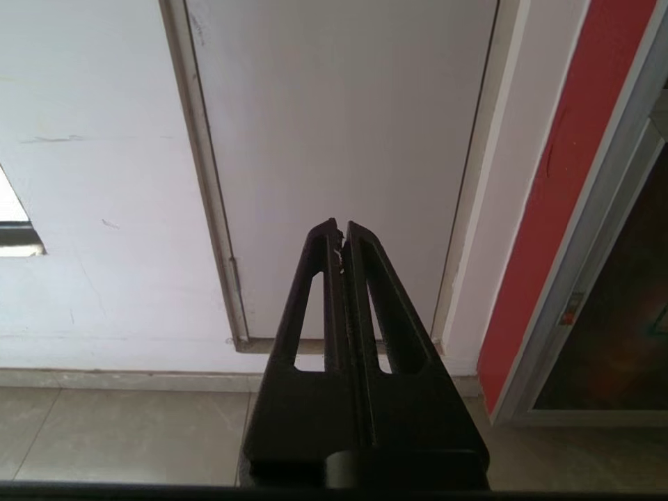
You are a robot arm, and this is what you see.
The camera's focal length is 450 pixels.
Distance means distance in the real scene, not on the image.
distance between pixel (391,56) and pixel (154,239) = 24.6 in
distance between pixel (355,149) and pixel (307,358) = 23.0 in
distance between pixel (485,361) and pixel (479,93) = 26.6 in
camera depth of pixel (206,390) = 53.1 in
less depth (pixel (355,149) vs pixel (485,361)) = pixel (355,149)
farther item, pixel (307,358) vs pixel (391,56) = pixel (307,358)
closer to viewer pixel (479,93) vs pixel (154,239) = pixel (479,93)
